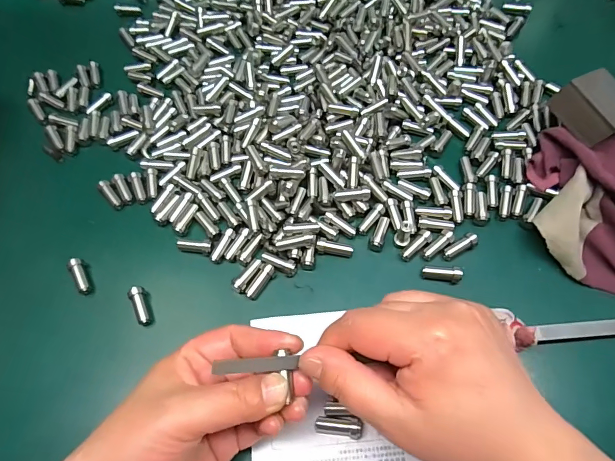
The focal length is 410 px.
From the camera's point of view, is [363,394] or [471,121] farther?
[471,121]

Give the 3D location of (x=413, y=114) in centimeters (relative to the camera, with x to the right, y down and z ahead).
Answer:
(9.2, -10.2, 35.4)

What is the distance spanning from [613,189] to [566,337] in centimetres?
10.8

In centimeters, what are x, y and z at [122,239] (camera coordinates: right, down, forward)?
(-14.4, 0.7, 32.0)

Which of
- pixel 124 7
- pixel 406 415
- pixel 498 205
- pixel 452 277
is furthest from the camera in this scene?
pixel 124 7

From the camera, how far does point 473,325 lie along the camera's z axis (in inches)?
7.29

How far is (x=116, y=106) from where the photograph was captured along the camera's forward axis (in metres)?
0.376

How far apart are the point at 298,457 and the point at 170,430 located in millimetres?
94

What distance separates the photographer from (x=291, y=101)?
0.372 meters

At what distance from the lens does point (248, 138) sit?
339 mm

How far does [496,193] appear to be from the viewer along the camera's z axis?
317mm

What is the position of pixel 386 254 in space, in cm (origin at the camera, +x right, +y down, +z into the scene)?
(5.9, 1.8, 30.4)

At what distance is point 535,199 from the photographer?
0.314 meters

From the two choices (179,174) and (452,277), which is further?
(179,174)

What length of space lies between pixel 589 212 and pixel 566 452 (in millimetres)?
190

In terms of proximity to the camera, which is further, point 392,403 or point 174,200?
point 174,200

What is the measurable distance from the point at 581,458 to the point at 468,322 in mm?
76

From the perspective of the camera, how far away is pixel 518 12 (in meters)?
0.418

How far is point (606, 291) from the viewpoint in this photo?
0.933ft

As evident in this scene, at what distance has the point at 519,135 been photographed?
33.8cm

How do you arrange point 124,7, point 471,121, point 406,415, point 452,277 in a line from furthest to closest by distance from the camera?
1. point 124,7
2. point 471,121
3. point 452,277
4. point 406,415

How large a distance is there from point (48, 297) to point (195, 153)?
6.04 inches

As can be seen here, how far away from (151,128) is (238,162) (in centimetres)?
8.7
